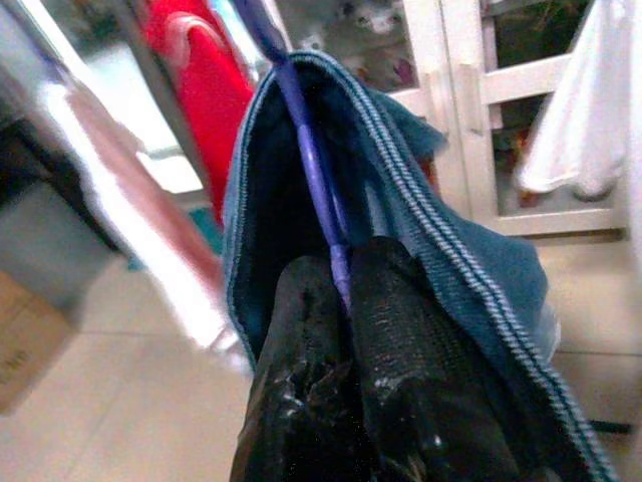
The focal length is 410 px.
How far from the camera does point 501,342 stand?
6.8 cm

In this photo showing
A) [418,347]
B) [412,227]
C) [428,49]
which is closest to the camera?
[418,347]

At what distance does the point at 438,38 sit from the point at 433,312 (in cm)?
84.5

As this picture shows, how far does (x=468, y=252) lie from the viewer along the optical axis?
7.6 cm

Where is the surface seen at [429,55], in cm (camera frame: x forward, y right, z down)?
(81.0, 21.6, -35.8)

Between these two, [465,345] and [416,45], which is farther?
[416,45]

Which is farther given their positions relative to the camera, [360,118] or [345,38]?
[345,38]

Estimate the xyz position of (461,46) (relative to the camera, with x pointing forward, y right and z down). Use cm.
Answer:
(78.1, 27.0, -36.3)

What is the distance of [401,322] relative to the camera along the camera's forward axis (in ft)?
0.20

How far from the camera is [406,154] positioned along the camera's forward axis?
0.09 m

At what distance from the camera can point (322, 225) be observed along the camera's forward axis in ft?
0.32

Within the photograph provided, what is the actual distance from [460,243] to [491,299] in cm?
1.2

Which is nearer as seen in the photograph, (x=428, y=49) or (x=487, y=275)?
(x=487, y=275)

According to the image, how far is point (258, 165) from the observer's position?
0.11m

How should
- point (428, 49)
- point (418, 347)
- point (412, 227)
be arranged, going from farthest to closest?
point (428, 49) → point (412, 227) → point (418, 347)

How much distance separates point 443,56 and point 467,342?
0.86m

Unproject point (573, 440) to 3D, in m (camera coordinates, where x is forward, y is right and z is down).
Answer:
(0.064, 0.040, 0.032)

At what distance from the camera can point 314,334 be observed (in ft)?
0.21

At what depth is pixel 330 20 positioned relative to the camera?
927 millimetres

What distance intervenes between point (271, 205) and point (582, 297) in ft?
3.01

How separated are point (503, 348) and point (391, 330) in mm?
22

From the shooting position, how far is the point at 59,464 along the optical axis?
0.95 m

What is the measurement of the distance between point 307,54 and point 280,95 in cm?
1.2
